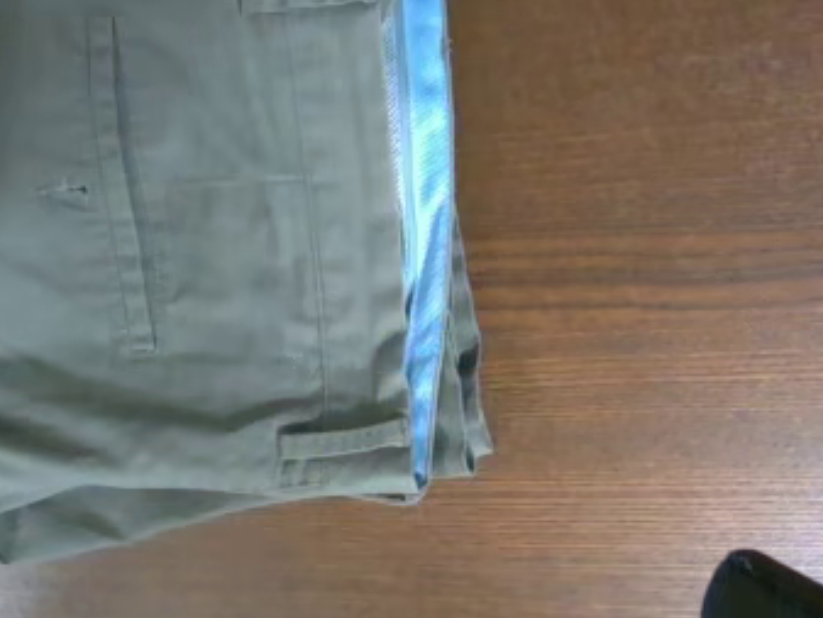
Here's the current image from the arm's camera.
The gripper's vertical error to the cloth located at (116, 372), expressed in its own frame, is 10 cm down.
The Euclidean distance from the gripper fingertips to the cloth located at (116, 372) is 26 cm.
